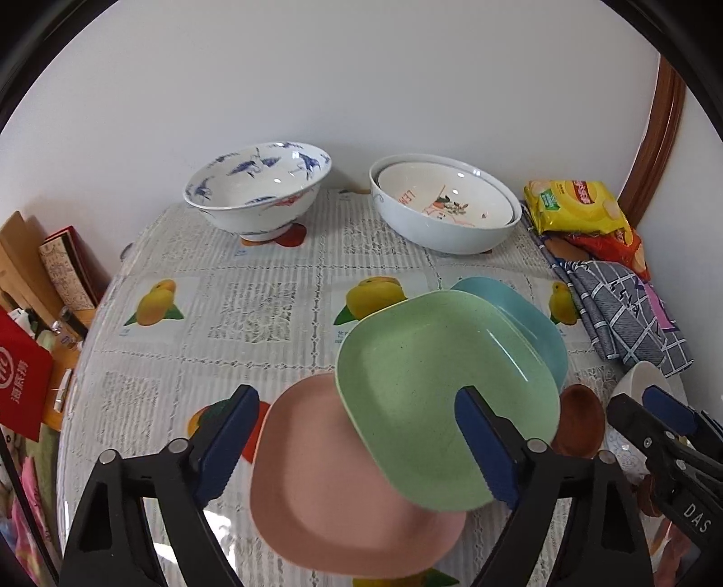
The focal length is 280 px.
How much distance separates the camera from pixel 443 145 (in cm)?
36.1

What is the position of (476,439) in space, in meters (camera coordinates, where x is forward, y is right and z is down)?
(0.085, 0.042, 0.044)

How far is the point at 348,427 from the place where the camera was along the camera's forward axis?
190 mm

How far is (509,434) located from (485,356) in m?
0.125

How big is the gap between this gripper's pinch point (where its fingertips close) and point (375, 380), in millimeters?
51

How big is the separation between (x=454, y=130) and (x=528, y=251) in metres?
0.215

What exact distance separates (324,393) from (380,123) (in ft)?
1.198

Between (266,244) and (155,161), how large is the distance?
0.282 meters

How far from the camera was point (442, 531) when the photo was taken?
13.7cm

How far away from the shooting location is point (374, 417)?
0.525 ft

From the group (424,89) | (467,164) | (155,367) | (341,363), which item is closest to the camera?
(341,363)

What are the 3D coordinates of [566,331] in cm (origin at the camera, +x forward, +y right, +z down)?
(26.2, 24.8, 2.0)

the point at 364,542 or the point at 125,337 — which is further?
the point at 125,337

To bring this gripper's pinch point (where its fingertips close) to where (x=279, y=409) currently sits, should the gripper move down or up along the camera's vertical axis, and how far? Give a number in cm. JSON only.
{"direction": "down", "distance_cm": 3.2}

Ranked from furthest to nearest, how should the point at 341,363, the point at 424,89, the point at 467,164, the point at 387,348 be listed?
the point at 467,164 → the point at 424,89 → the point at 387,348 → the point at 341,363

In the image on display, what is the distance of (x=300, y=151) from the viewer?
1.072ft

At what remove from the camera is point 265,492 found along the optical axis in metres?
0.151

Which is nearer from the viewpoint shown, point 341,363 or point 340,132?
point 341,363

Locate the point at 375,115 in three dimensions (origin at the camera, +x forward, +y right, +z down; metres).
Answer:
(0.323, 0.026, -0.284)

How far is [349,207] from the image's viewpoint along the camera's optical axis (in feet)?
1.228

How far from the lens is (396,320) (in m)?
0.194

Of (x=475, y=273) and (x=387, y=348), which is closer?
(x=387, y=348)

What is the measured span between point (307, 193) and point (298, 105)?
17.5 centimetres

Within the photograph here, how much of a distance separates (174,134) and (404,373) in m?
0.462

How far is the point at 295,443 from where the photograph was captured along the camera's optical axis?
0.181 meters

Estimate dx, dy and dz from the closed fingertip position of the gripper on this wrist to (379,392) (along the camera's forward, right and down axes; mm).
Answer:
(45, 15, 16)

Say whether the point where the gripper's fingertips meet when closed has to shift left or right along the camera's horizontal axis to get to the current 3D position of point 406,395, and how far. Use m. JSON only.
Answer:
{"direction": "right", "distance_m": 0.032}
